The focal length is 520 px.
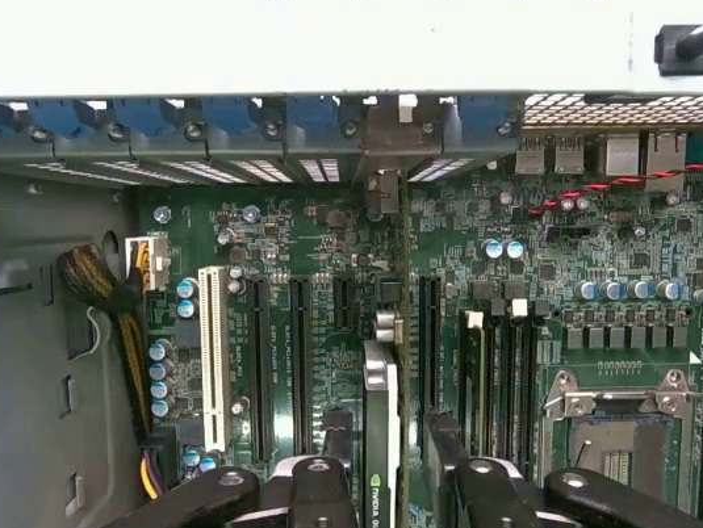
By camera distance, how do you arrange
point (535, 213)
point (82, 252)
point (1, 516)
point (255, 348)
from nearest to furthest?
point (1, 516)
point (82, 252)
point (535, 213)
point (255, 348)

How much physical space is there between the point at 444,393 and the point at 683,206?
0.147 meters

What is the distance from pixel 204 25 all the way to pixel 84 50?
2.2 cm

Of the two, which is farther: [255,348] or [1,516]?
[255,348]

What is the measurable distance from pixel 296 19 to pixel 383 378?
5.10 inches

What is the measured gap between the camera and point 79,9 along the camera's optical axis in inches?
3.64

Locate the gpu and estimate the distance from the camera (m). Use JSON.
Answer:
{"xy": [381, 422], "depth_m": 0.183}

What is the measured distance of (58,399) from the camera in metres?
0.187

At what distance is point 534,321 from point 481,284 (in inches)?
1.15

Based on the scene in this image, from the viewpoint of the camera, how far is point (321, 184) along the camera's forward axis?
244 mm

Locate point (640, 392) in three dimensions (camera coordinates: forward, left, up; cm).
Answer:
(24.9, -14.2, -6.3)

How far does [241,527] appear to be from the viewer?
9.2 centimetres

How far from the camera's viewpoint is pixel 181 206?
0.245m

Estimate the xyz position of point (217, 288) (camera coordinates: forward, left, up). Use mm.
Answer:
(234, 60, -11)

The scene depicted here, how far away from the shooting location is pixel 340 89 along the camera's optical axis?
95mm

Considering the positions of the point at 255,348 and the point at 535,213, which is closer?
the point at 535,213

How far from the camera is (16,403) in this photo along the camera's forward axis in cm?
16.3

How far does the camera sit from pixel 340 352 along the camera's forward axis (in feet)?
0.820
